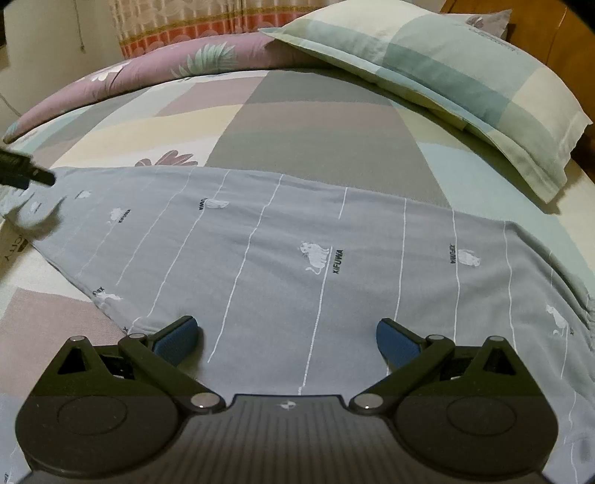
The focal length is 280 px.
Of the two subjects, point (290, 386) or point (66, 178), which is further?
point (66, 178)

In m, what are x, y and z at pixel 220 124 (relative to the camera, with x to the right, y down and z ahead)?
(-0.096, -0.180, 0.345)

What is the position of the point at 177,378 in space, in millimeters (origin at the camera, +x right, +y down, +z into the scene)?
(-31, 33, 66)

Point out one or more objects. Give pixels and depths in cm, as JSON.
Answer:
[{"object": "grey garment", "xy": [304, 253], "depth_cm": 18.6}, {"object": "pillow", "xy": [446, 70], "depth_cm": 29.0}, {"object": "bed", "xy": [304, 123], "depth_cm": 33.1}]

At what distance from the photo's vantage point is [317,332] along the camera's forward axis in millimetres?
148

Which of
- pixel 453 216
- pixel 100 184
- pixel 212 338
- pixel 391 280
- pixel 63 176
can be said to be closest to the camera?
pixel 212 338

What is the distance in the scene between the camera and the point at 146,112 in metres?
0.439

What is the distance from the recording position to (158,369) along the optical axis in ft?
0.226

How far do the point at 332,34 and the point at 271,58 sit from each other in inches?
8.12

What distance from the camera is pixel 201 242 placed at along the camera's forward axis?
7.81 inches

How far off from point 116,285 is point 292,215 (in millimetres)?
144

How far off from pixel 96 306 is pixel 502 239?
329 millimetres

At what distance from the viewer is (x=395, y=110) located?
0.371 m

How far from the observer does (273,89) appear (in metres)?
0.453

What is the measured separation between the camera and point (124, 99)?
563 millimetres

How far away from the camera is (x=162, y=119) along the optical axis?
0.394 metres

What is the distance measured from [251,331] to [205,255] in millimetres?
69

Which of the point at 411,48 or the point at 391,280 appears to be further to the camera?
the point at 411,48
